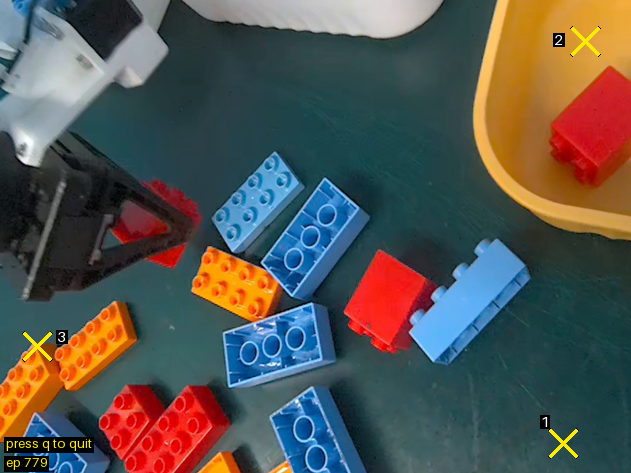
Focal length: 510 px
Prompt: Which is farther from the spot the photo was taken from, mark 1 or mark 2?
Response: Mark 2

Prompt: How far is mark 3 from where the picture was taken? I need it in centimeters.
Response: 40.3 cm

